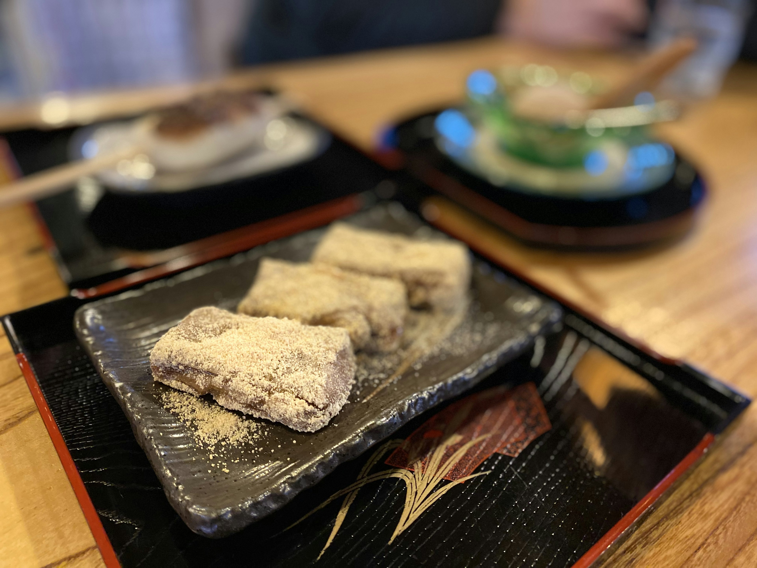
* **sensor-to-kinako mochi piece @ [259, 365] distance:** 9 inches.
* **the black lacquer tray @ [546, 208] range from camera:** 15 inches.
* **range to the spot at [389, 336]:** 11 inches.
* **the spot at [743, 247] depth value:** 16 inches.
